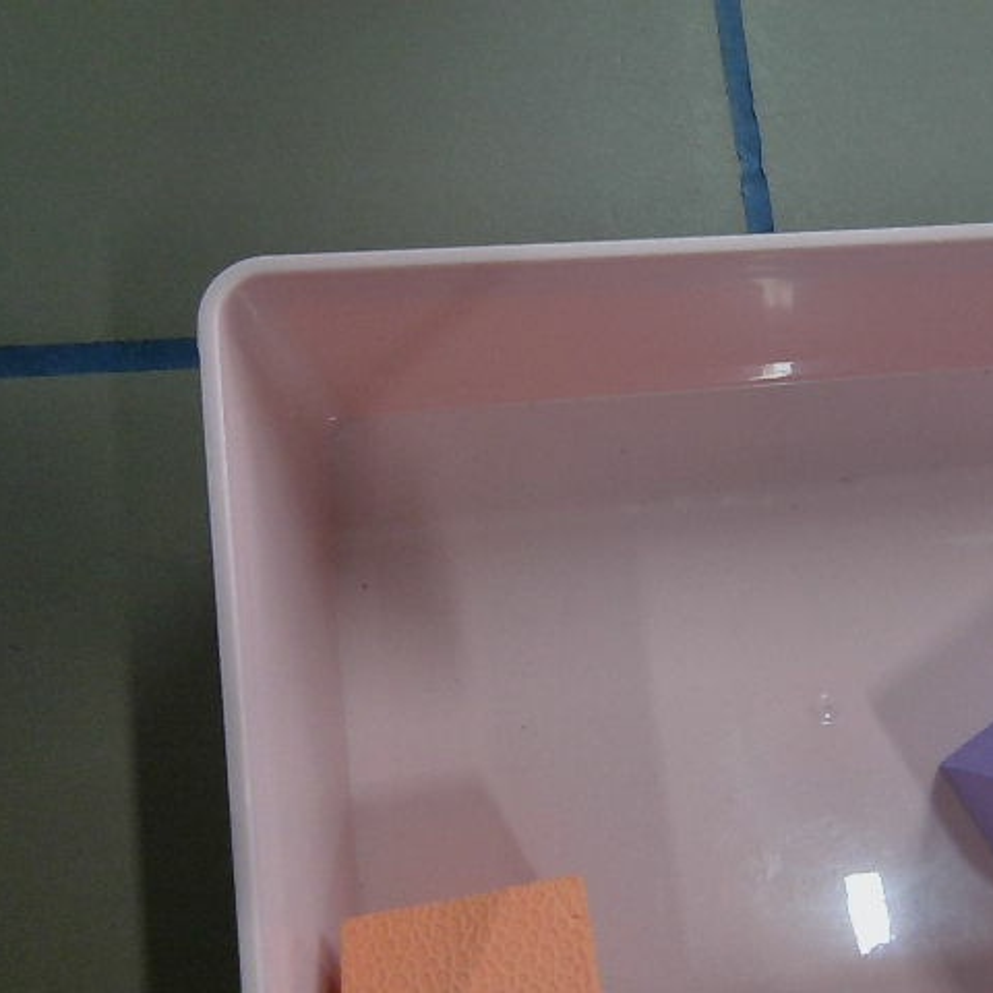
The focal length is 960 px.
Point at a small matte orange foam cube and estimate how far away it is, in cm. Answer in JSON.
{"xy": [512, 940], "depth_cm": 23.7}
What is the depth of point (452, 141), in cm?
33.3
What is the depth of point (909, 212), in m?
0.358
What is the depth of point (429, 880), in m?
0.291
